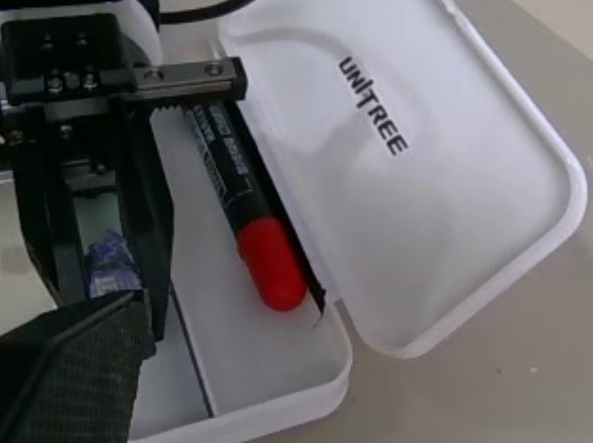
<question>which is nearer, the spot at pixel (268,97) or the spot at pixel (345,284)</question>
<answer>spot at pixel (345,284)</answer>
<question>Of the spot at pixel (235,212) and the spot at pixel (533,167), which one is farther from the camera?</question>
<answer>spot at pixel (235,212)</answer>
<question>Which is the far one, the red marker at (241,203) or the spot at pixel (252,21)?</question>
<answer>spot at pixel (252,21)</answer>
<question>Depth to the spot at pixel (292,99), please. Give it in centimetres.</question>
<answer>30.2</answer>
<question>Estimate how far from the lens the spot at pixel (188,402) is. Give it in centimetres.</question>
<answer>24.4</answer>
